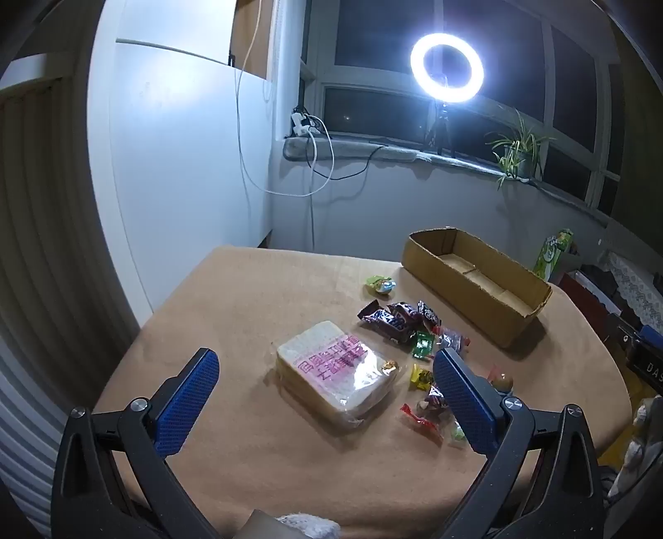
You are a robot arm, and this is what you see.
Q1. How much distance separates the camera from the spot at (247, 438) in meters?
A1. 0.188 metres

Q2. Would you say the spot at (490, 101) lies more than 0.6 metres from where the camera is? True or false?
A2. true

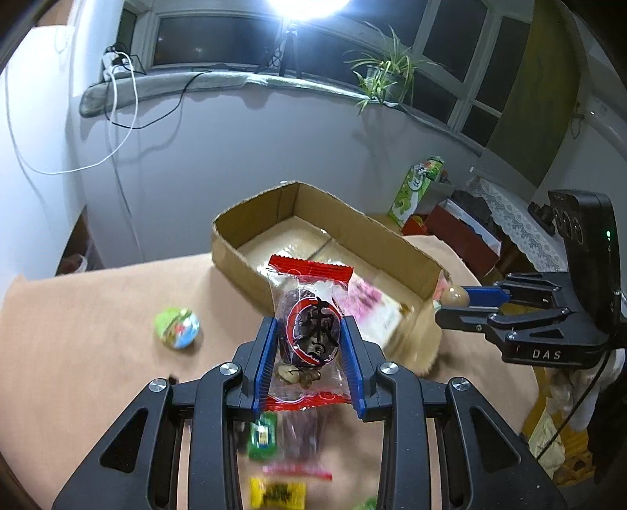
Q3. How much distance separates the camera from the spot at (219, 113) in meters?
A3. 0.475 metres

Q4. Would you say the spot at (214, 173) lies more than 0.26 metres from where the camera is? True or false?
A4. true

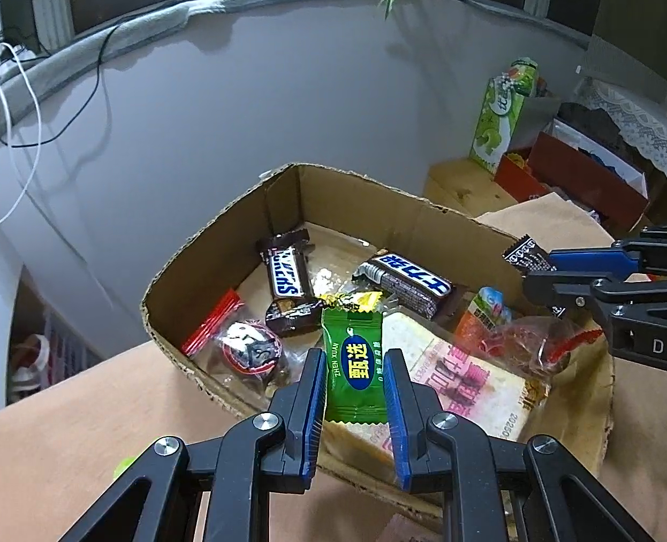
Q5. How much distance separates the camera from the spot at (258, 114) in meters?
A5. 0.506 metres

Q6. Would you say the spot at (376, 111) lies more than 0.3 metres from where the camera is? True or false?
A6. true

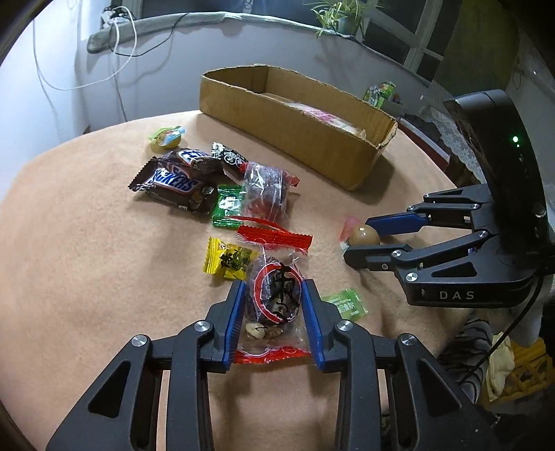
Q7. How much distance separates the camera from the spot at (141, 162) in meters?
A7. 0.191 metres

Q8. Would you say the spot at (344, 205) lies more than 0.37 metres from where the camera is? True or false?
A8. false

